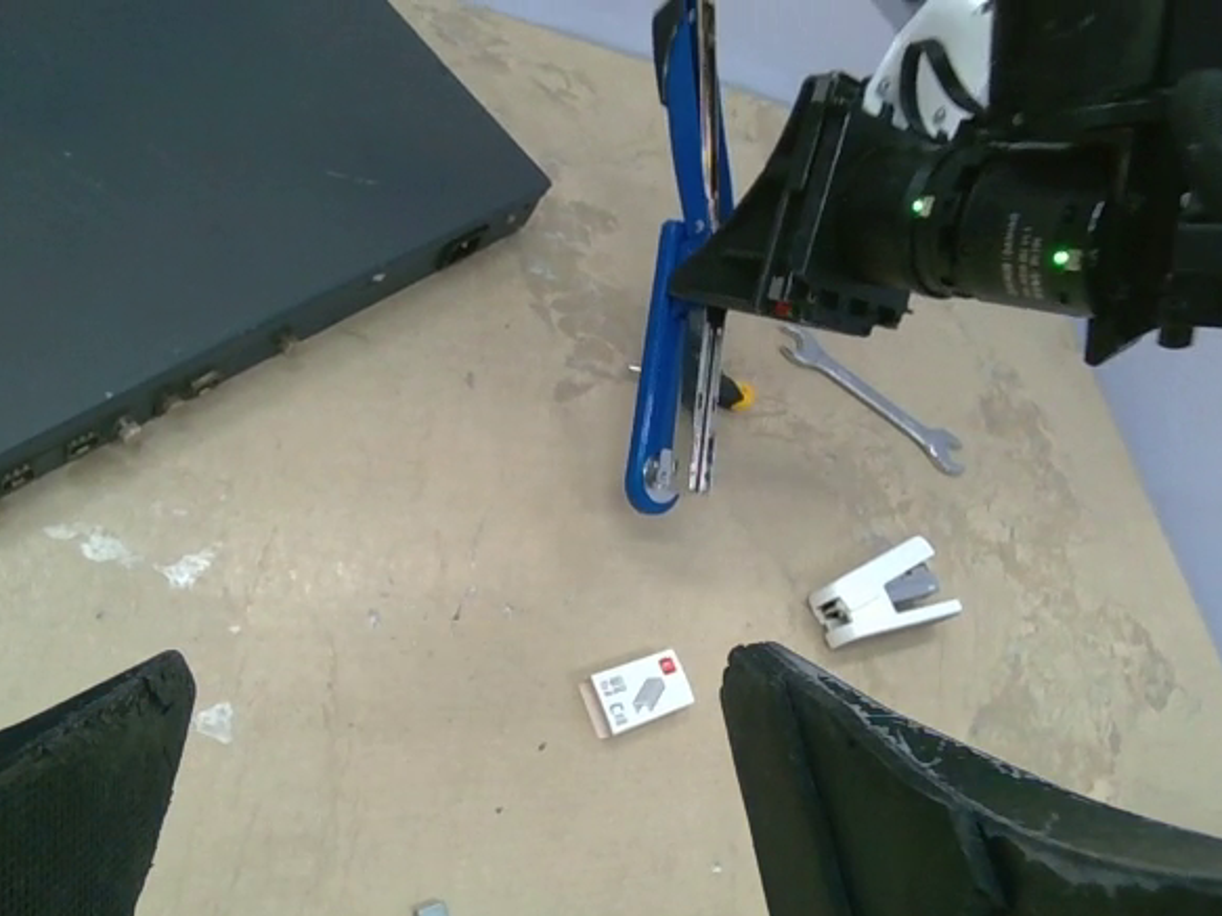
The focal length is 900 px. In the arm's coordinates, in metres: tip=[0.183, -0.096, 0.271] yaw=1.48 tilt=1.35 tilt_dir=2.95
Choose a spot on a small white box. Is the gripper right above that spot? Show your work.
Small white box: pixel (634, 692)
Spot straight below the gripper: (230, 858)
Gap right in the image ≈ 0.182 m
Gap up in the image ≈ 0.086 m
Image right, in the arm's axes = (cos(yaw), sin(yaw)) = (cos(1.48), sin(1.48)) = (0.091, 0.996)
Image up, in the arm's axes = (-sin(yaw), cos(yaw)) = (-0.996, 0.091)
Move = gap right * image right + gap up * image up = 0.182 * (0.091, 0.996) + 0.086 * (-0.996, 0.091) = (-0.069, 0.189) m
Goal = tip + move = (0.183, -0.096) + (-0.069, 0.189) = (0.114, 0.093) m
Distance to move = sqrt((-0.069)^2 + 0.189^2) = 0.201 m
Lined up (within 0.02 m)? 0.201 >= 0.02, so no
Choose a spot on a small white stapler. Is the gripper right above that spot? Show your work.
Small white stapler: pixel (868, 606)
Spot straight below the gripper: (230, 858)
Gap right in the image ≈ 0.341 m
Gap up in the image ≈ 0.154 m
Image right, in the arm's axes = (cos(yaw), sin(yaw)) = (cos(1.48), sin(1.48)) = (0.091, 0.996)
Image up, in the arm's axes = (-sin(yaw), cos(yaw)) = (-0.996, 0.091)
Move = gap right * image right + gap up * image up = 0.341 * (0.091, 0.996) + 0.154 * (-0.996, 0.091) = (-0.122, 0.354) m
Goal = tip + move = (0.183, -0.096) + (-0.122, 0.354) = (0.061, 0.258) m
Distance to move = sqrt((-0.122)^2 + 0.354^2) = 0.374 m
Lined up (within 0.02 m)? 0.374 >= 0.02, so no
